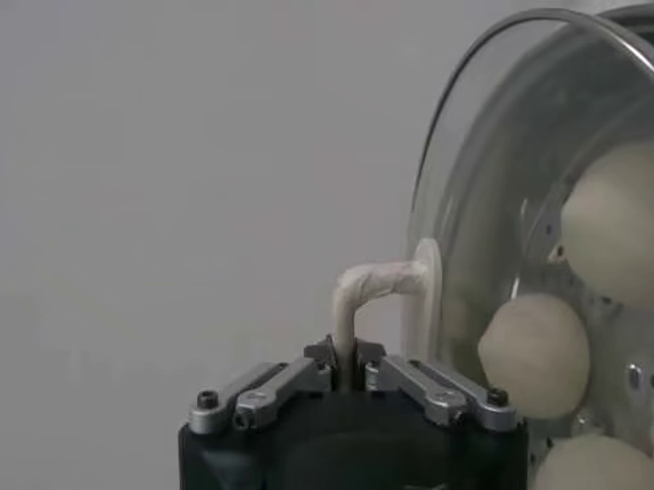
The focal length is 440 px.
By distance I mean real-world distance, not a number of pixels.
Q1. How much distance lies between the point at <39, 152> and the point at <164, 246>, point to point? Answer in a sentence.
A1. The estimated distance from the point at <164, 246> to the point at <39, 152> is 17.0 cm.

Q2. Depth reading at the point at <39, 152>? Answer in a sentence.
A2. The distance between the lens and the point at <39, 152> is 46.7 cm.

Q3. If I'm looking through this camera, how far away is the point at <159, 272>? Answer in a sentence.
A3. The z-distance from the camera to the point at <159, 272> is 47.7 cm.

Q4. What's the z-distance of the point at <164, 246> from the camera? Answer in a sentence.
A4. Seen from the camera, the point at <164, 246> lies at a depth of 48.1 cm.

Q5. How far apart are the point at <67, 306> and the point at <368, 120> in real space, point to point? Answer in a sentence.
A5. distance from the point at <67, 306> to the point at <368, 120> is roughly 39.7 cm

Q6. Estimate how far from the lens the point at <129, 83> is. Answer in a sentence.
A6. Along the camera's viewing axis, the point at <129, 83> is 48.5 cm out.

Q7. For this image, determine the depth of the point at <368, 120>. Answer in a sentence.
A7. Seen from the camera, the point at <368, 120> lies at a depth of 52.0 cm.

